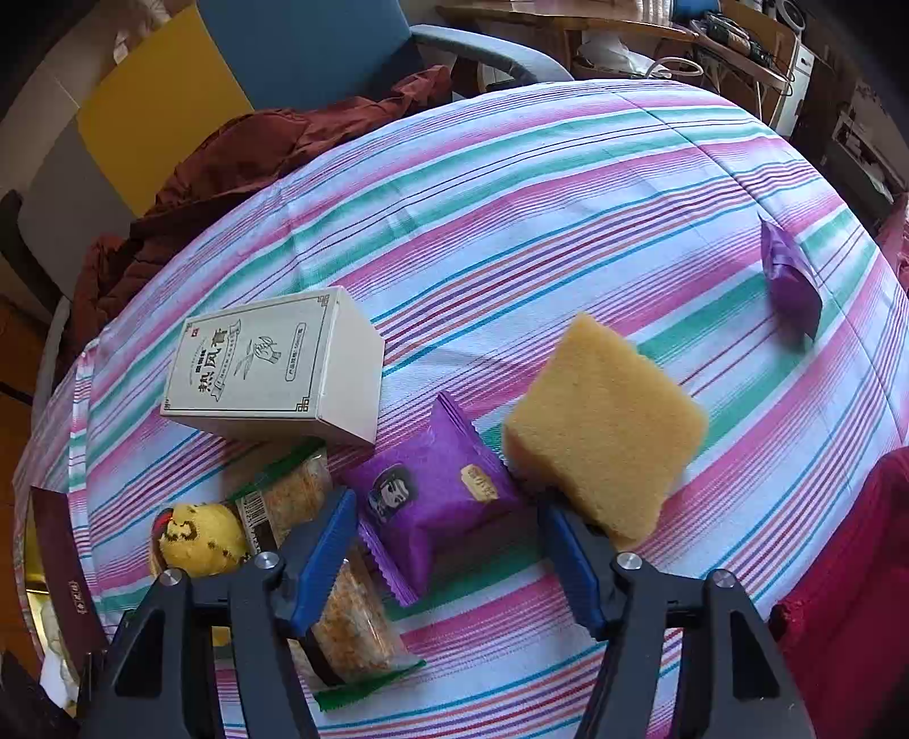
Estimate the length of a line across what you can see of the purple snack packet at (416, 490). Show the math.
Actual size ≈ 4.0 cm
Edges: (383, 450), (458, 540)
Apparent size = √((458 - 383)² + (540 - 450)²) = 117 px
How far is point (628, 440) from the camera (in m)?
0.096
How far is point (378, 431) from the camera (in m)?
0.152
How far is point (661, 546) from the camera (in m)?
0.111
